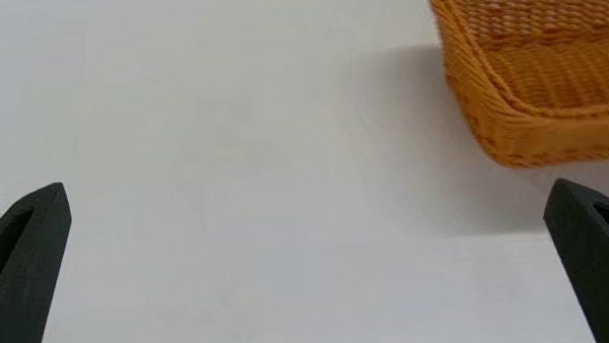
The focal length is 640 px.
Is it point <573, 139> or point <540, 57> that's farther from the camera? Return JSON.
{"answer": "point <540, 57>"}
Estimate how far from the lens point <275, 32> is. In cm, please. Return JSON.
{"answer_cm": 58.2}
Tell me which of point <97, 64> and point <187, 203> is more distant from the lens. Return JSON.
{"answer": "point <97, 64>"}
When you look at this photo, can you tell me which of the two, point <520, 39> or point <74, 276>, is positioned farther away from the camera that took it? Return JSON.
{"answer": "point <520, 39>"}
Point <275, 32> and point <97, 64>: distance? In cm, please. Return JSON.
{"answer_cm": 15.9}
